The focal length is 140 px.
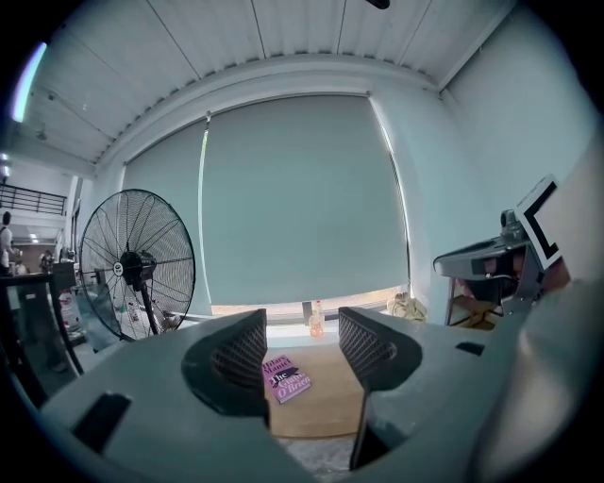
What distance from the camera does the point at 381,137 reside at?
1.06 metres

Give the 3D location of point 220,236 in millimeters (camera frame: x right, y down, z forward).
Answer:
(-679, -24, 1065)

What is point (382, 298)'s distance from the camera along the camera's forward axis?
118.7 centimetres

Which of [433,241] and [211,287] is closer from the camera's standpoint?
[433,241]

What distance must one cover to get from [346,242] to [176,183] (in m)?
1.70

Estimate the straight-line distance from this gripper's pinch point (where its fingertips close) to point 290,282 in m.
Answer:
0.98

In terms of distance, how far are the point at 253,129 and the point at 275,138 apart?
252 mm

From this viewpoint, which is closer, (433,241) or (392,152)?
(433,241)

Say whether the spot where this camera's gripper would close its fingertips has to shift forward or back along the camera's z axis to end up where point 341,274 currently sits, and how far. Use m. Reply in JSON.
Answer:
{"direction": "forward", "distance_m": 0.935}

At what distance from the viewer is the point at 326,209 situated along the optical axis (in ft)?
3.46

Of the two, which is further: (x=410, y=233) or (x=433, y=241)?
(x=410, y=233)

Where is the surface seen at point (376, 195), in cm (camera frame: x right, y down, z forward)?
(58.6, -35.4, 105.4)

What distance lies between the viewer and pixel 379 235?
3.438 ft

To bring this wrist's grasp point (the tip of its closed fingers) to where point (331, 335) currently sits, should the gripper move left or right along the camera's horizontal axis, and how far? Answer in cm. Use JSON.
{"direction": "right", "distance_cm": 19.3}

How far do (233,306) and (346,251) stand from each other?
102.5 cm

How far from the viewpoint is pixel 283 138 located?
107.4cm

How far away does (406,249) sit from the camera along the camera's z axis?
1048mm

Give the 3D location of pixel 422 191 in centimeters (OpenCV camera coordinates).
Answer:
(87.8, -35.1, 84.5)

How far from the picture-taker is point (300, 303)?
3.516ft

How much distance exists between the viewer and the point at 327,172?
106.1 centimetres

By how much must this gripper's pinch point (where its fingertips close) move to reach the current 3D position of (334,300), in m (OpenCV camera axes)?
(0.266, 0.489, 1.076)

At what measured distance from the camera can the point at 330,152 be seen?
41.90 inches

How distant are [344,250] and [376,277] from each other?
34.7cm

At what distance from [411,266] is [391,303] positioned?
361 mm

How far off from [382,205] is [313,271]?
766 mm
